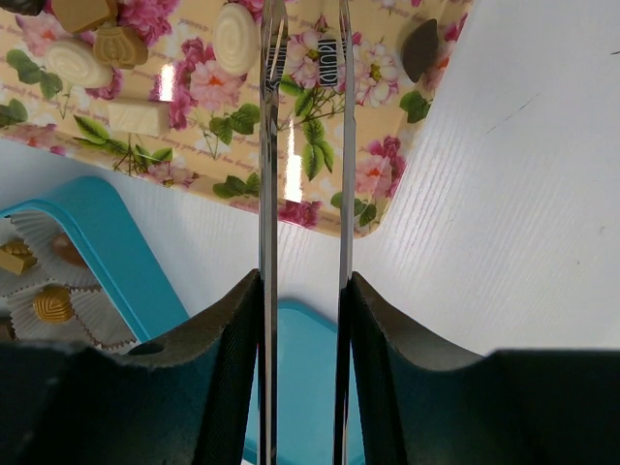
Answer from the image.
Question: What distance is the surface at <320, 432> from the camera at? No need to be exact. Write numbers in words.
Answer: three hundred seventy millimetres

Question: How far is the surface at <320, 432> from the surface at <477, 27>? No need to be exact. Write numbers in words.
Answer: three hundred sixty-one millimetres

Question: i need the depth for the surface at <38, 108>
No need to be exact. Write numbers in words.
Answer: two hundred fifty-three millimetres

